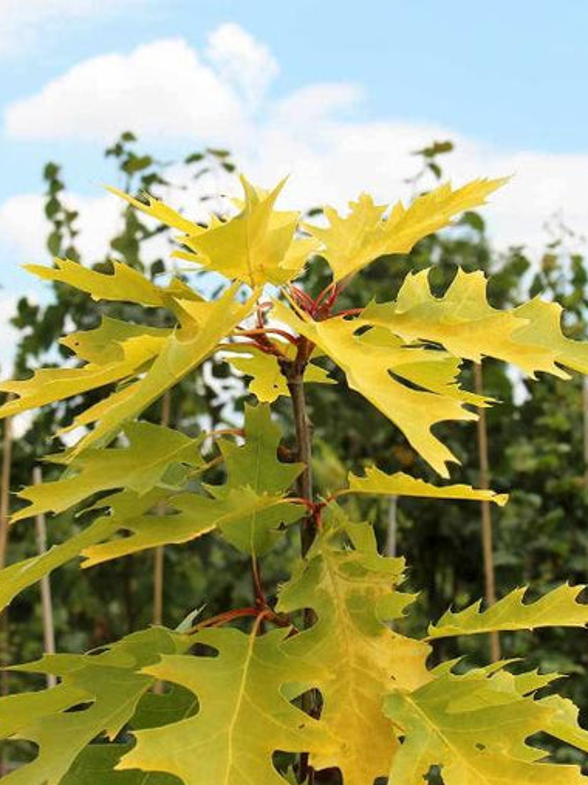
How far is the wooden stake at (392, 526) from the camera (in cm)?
329.3
